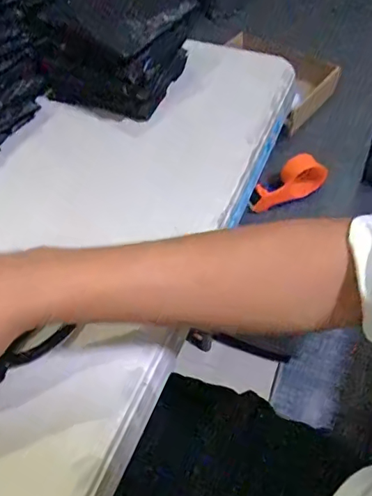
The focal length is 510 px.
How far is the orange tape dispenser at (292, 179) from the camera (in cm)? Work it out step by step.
Edges: (254, 212), (319, 162)
Actual size ≈ 15.3 cm
Apparent size = √((319 - 254)² + (212 - 162)²) = 82 px
Distance = focal length · actual size / apparent size = 510 · 15.3 / 82 = 95.2 cm
